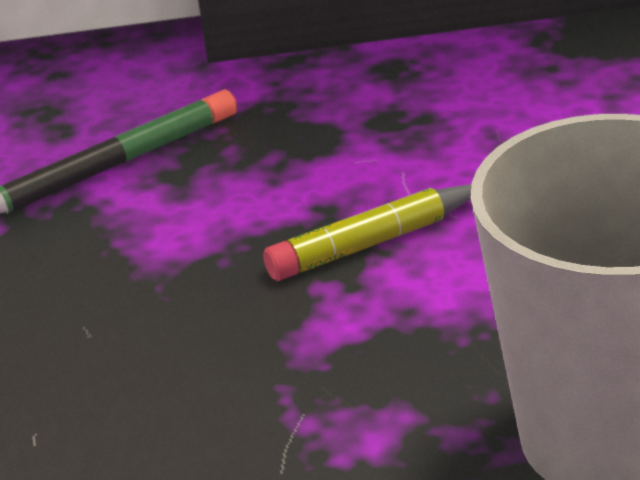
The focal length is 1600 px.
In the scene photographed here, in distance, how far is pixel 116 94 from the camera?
661 millimetres

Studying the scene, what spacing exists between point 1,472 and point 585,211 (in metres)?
0.191

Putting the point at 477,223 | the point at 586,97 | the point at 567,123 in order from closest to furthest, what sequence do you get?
the point at 477,223
the point at 567,123
the point at 586,97

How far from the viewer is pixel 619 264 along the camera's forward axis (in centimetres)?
46.6

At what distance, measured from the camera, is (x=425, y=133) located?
614 millimetres

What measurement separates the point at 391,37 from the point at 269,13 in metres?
0.053

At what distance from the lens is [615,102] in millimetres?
619

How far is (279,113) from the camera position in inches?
25.04

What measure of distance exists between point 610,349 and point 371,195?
190 mm

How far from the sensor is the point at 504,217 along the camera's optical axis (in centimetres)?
44.3

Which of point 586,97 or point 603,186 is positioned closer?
point 603,186

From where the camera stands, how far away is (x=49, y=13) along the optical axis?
0.677 m

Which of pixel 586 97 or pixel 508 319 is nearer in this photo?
pixel 508 319

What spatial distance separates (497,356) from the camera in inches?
19.80

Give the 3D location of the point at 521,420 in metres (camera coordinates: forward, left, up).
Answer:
(0.452, -0.057, -0.051)

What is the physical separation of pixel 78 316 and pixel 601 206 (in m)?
0.186

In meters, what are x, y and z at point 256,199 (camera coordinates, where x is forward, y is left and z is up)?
(0.588, 0.023, 0.015)

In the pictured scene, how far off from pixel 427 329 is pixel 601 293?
0.130 metres

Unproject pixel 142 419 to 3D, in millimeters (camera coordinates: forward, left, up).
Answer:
(495, 55, -56)

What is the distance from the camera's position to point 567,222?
0.459 metres

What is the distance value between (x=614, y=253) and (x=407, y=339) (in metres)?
0.081

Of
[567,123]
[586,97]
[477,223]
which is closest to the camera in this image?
[477,223]
